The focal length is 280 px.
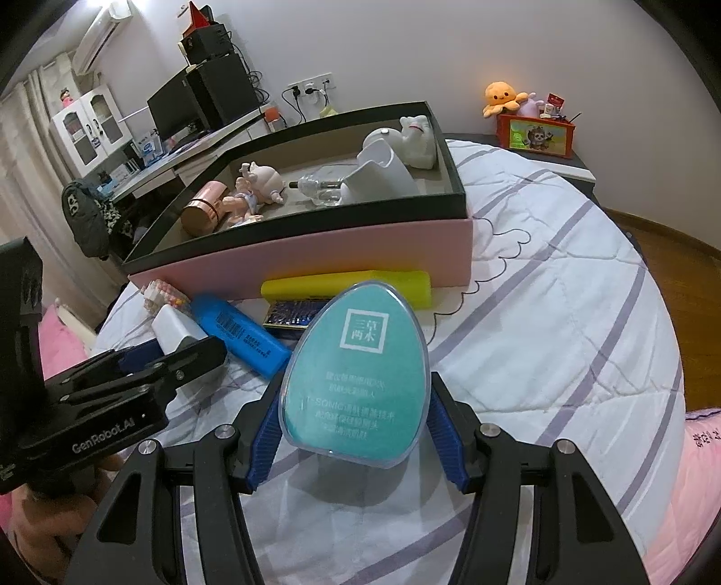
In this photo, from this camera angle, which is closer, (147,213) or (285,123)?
(285,123)

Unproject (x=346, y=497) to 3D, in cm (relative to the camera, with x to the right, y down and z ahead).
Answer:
(-0.4, 8.0, 9.8)

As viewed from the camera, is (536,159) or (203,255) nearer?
(203,255)

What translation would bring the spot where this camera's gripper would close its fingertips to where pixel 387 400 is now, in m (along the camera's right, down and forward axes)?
(0.010, -0.006, -0.040)

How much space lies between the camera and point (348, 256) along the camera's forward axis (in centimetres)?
14.6

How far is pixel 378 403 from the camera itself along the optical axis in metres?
0.089

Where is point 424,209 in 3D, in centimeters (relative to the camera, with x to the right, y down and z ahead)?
(3.1, -4.5, 11.9)

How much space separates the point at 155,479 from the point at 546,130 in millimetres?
1255

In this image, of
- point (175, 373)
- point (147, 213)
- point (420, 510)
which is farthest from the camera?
point (147, 213)

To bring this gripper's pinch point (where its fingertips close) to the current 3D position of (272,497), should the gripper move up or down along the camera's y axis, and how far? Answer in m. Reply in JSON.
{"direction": "down", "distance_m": 0.051}

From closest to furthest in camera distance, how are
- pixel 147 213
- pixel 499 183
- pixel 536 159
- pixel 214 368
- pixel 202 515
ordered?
pixel 202 515
pixel 214 368
pixel 499 183
pixel 536 159
pixel 147 213

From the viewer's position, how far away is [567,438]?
0.274ft

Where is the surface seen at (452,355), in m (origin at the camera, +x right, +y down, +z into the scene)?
(0.047, 0.023, 0.127)

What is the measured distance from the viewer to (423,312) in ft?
0.480

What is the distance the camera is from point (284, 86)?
104.3 cm

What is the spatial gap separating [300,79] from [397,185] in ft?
4.522

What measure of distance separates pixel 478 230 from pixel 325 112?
121.3cm

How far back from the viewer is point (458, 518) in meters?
0.080

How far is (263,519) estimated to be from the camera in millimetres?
96

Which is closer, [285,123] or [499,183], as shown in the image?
[499,183]

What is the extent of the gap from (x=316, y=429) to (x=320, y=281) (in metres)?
0.087

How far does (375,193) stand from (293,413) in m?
0.128

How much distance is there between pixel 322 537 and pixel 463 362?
4.04 inches

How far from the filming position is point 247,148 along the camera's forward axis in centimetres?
31.1

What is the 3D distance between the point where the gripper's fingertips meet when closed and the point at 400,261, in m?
0.067

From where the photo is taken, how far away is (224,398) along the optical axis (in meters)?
0.144

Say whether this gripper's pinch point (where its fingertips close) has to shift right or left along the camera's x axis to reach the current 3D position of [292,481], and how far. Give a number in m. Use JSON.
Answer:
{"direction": "left", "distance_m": 0.030}
